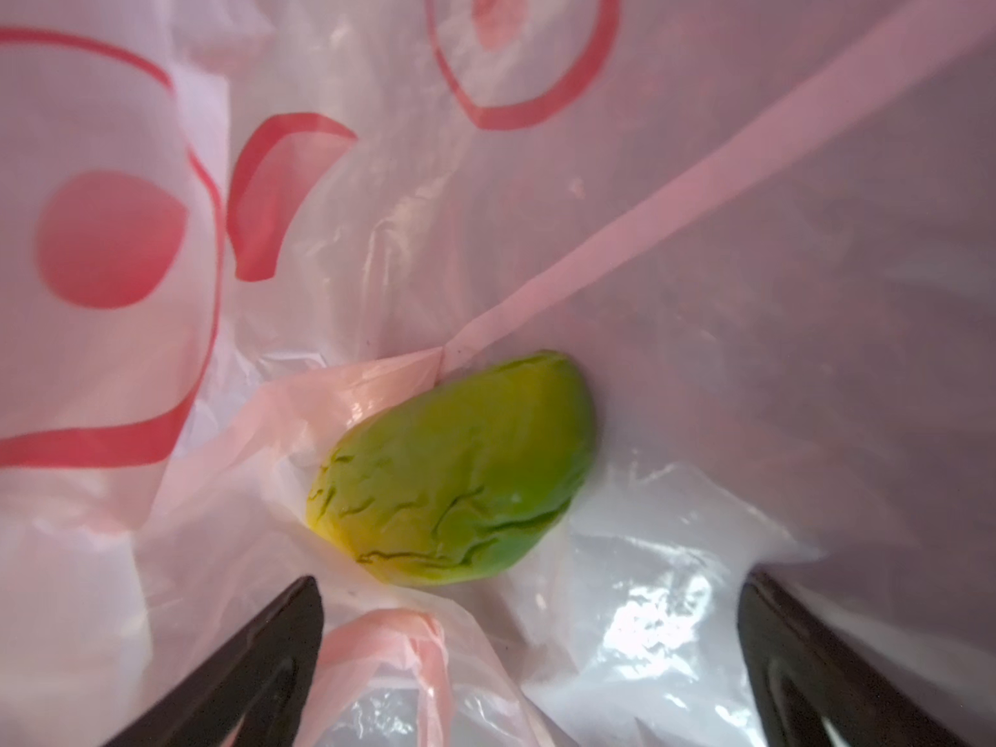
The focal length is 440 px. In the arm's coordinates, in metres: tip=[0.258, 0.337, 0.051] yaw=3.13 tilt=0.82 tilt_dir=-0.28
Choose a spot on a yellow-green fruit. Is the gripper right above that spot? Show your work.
Yellow-green fruit: at (445, 484)
Spot straight below the gripper: (610, 526)
Gap right in the picture ≈ -0.025 m
Gap up in the picture ≈ 0.016 m
Picture right, in the arm's axes = (cos(yaw), sin(yaw)) = (cos(3.13), sin(3.13)) = (-1.000, 0.012)
Picture up, in the arm's axes = (-sin(yaw), cos(yaw)) = (-0.012, -1.000)
Move = gap right * picture right + gap up * picture up = -0.025 * (-1.000, 0.012) + 0.016 * (-0.012, -1.000) = (0.025, -0.016) m
Goal = tip + move = (0.258, 0.337) + (0.025, -0.016) = (0.283, 0.321) m
Length of the move = sqrt(0.025^2 + (-0.016)^2) = 0.030 m
Lined up (within 0.02 m)? 0.030 >= 0.02, so no
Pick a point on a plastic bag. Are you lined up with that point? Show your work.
Plastic bag: at (798, 194)
Spot straight below the gripper: (610, 526)
Gap right in the picture ≈ 0.032 m
Gap up in the picture ≈ 0.078 m
Picture right, in the arm's axes = (cos(yaw), sin(yaw)) = (cos(3.13), sin(3.13)) = (-1.000, 0.012)
Picture up, in the arm's axes = (-sin(yaw), cos(yaw)) = (-0.012, -1.000)
Move = gap right * picture right + gap up * picture up = 0.032 * (-1.000, 0.012) + 0.078 * (-0.012, -1.000) = (-0.033, -0.078) m
Goal = tip + move = (0.258, 0.337) + (-0.033, -0.078) = (0.225, 0.259) m
Length of the move = sqrt((-0.033)^2 + (-0.078)^2) = 0.085 m
Lined up (within 0.02 m)? 0.085 >= 0.02, so no
